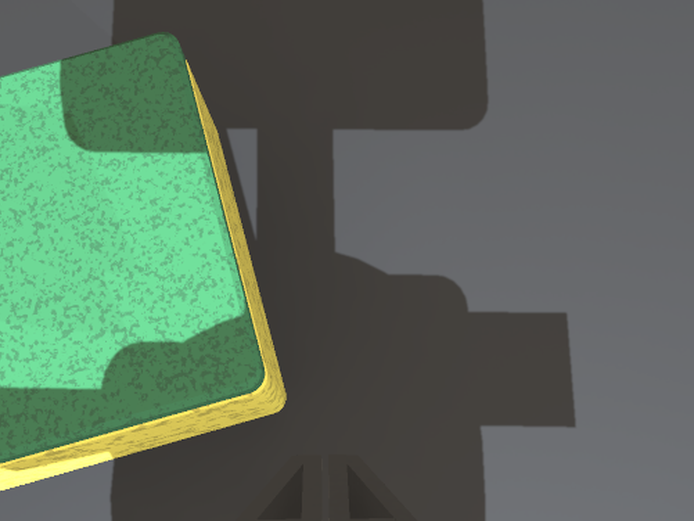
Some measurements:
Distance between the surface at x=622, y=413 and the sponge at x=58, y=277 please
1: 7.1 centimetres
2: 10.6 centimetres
2: 10.6 centimetres

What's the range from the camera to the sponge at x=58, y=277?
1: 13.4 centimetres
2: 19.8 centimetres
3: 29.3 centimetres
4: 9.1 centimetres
1: 13.4 centimetres

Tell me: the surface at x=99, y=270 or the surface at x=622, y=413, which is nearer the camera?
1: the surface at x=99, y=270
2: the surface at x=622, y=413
1: the surface at x=99, y=270

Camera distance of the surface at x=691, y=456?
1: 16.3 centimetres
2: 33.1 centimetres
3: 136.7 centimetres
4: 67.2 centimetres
1: 16.3 centimetres

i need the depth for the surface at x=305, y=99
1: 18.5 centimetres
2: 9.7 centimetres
1: 18.5 centimetres

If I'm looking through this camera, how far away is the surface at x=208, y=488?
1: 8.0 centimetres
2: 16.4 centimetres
2: 16.4 centimetres

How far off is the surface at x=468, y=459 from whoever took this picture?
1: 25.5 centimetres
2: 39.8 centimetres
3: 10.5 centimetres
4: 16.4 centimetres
4: 16.4 centimetres

